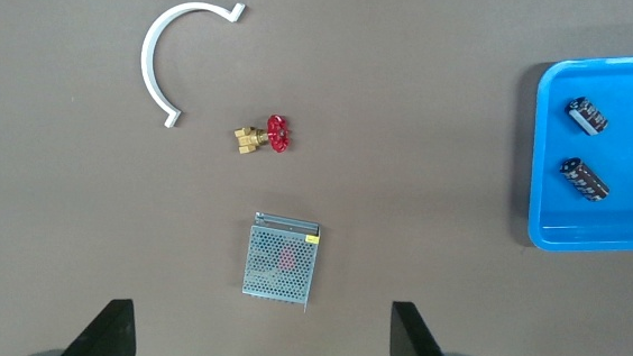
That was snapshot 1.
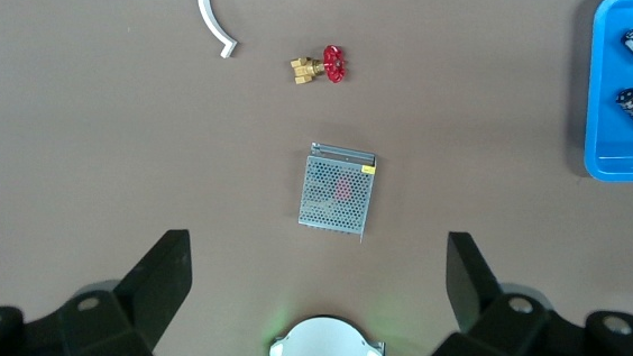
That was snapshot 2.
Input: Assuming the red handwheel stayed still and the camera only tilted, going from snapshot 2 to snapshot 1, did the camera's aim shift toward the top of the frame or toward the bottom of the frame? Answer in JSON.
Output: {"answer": "toward the top of the frame"}
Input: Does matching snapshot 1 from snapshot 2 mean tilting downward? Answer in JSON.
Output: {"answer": "no"}
